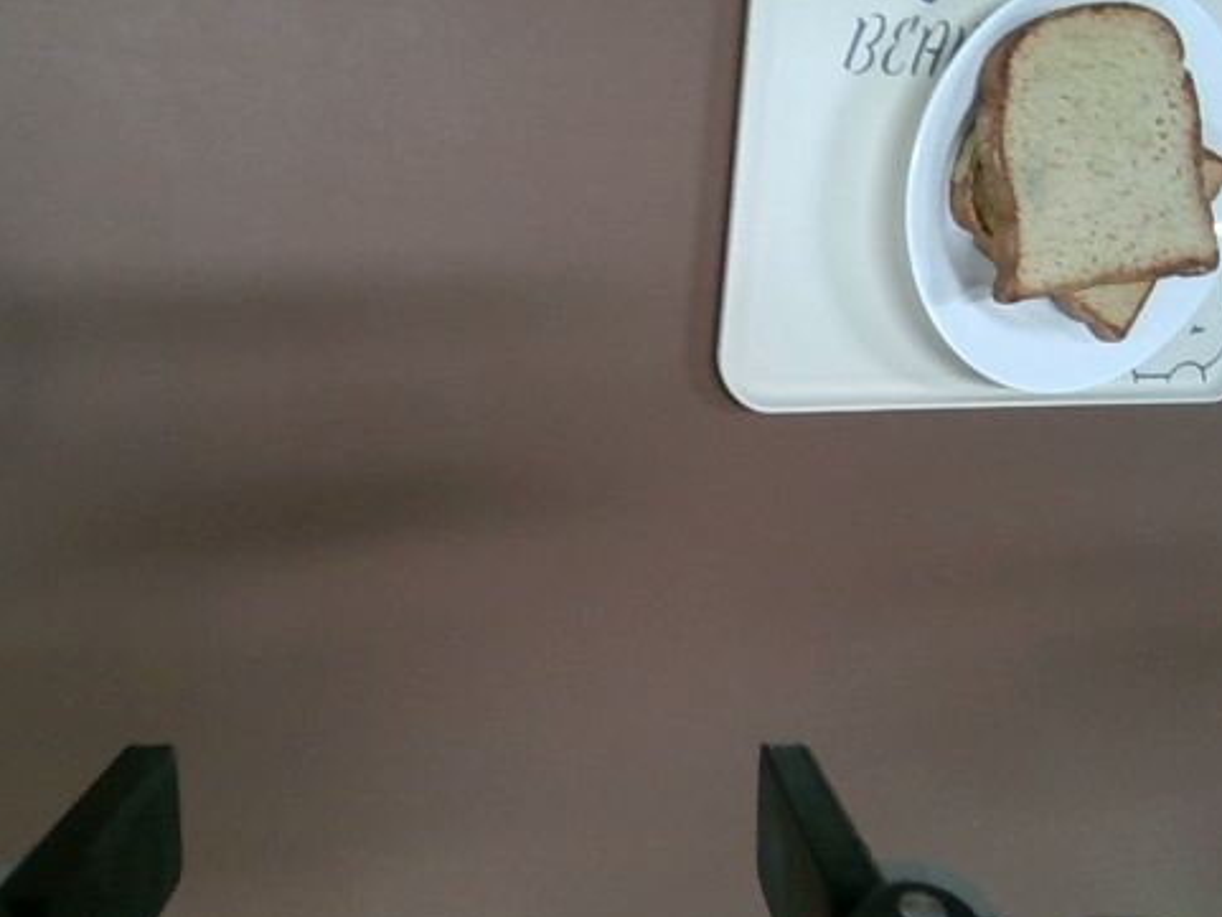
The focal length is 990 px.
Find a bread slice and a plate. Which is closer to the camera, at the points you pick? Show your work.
Bread slice: pixel (1088, 143), depth: about 48.5 cm
Plate: pixel (1030, 346), depth: about 57.4 cm
Compare the depths: 48.5 < 57.4
Closer: bread slice
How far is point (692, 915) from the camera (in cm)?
61.1
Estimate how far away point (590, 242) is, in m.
0.489
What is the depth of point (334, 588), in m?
0.496
